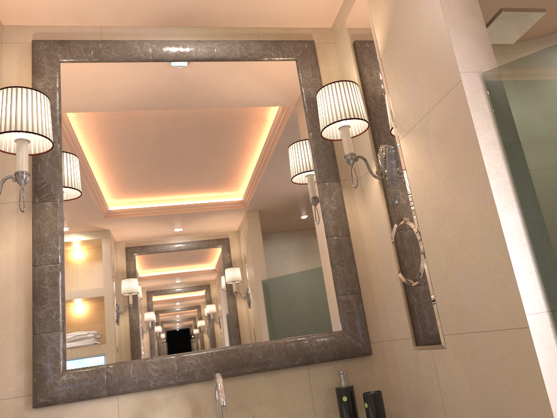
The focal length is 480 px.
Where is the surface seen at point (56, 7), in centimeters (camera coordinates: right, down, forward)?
(-83, -75, 181)

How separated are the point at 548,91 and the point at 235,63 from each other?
3.60 metres

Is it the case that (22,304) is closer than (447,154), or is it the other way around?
(447,154)

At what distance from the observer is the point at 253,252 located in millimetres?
1766

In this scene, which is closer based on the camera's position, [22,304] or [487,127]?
[487,127]

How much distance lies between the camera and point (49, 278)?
158cm

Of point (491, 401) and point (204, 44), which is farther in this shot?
point (204, 44)

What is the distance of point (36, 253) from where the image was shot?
1.60 metres

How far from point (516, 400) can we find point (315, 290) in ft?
2.52

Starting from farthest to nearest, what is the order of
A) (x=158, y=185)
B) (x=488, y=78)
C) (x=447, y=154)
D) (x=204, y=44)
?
(x=488, y=78), (x=204, y=44), (x=158, y=185), (x=447, y=154)

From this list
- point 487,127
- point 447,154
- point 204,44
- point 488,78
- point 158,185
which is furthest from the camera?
point 488,78

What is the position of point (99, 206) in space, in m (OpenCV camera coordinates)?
(-0.63, -0.01, 1.71)

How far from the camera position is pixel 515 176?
3.80 metres

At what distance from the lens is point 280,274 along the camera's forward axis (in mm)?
1762

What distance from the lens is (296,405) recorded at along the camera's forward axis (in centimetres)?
166

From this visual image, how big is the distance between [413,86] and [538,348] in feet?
2.72

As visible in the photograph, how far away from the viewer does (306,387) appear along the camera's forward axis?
5.52 feet

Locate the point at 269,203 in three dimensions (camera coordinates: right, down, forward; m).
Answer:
(-0.03, -0.02, 1.83)

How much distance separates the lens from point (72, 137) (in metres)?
1.76

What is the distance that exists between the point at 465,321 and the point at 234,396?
794 millimetres

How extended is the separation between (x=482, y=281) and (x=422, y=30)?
0.75 m

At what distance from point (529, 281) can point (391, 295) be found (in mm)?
684

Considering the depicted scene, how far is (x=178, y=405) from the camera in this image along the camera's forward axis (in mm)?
1585
